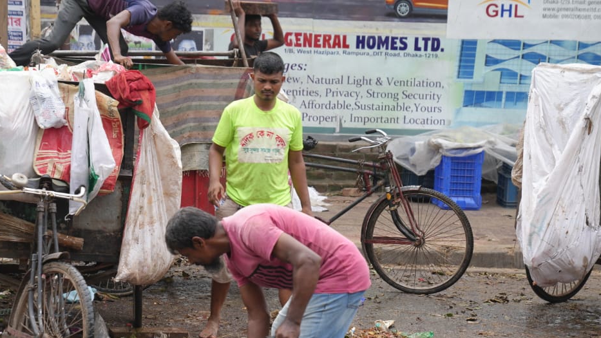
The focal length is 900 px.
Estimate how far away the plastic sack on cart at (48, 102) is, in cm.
503.1
